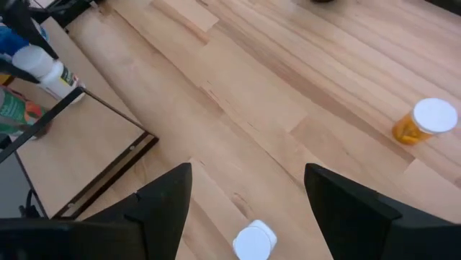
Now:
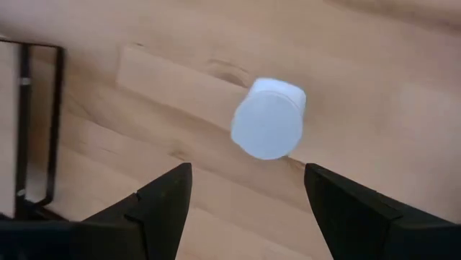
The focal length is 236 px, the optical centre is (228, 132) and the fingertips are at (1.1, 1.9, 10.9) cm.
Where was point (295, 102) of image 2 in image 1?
[271, 241]
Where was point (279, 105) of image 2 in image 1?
[262, 239]
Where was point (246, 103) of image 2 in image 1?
[246, 231]
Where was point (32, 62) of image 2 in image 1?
[141, 141]
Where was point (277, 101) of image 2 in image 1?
[262, 235]
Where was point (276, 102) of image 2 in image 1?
[261, 236]
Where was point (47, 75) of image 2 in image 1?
[140, 147]
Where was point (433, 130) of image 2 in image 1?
out of view
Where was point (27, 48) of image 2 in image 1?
[147, 135]
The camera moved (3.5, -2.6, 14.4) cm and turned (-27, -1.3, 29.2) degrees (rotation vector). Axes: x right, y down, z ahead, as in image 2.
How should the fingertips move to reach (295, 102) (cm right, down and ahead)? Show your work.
In image 1: (271, 241)
Lens distortion: small
With the camera's turn undone = (271, 241) rotated by (27, 1.3, -29.2) degrees = (291, 94)
Disparity in y = 94 - 102 = -8 px, too small to triangulate
Estimated depth: about 13.0 cm
Right of the camera = (x - centre x) * depth / focal length = (295 - 228) * 13.0 / 236 = 3.7 cm
Down from the camera = (y - centre y) * depth / focal length = (102 - 132) * 13.0 / 236 = -1.7 cm
Offset = (right, down, depth) - fingertips = (3.7, -1.7, 13.0) - (1.1, 1.9, 10.9) = (2.6, -3.6, 2.1) cm
Between the fingers? no
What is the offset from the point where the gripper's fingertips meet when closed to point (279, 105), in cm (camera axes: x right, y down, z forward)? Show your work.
In image 1: (262, 239)
Lens distortion: small
With the camera's turn undone = (262, 239) rotated by (27, 1.3, -29.2) degrees = (283, 97)
Disparity in y = 97 - 105 = -8 px, too small to triangulate
Estimated depth: about 12.7 cm
Right of the camera = (x - centre x) * depth / focal length = (279 - 228) * 12.7 / 236 = 2.7 cm
Down from the camera = (y - centre y) * depth / focal length = (105 - 132) * 12.7 / 236 = -1.5 cm
Offset = (right, down, depth) - fingertips = (2.7, -1.5, 12.7) - (1.1, 1.9, 10.9) = (1.6, -3.4, 1.8) cm
Between the fingers? no
